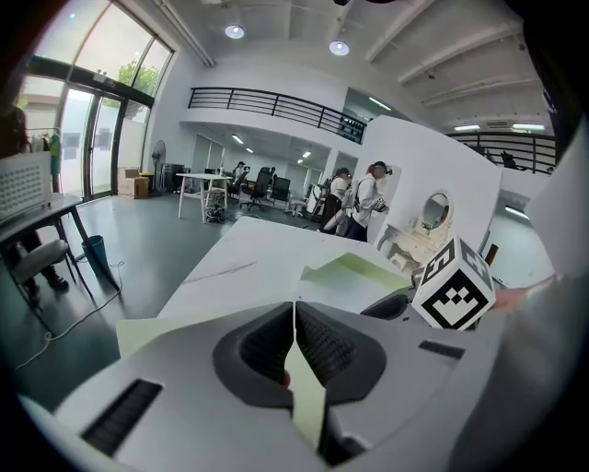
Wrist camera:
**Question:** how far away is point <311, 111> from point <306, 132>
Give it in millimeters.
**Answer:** 964 mm

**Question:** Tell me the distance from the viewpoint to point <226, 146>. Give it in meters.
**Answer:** 6.581 m

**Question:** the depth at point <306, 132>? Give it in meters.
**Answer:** 4.602 m

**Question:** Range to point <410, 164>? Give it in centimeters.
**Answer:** 254.6 cm

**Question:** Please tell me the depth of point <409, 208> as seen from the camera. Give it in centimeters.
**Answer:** 251.9 cm

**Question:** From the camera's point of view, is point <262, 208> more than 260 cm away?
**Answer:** yes

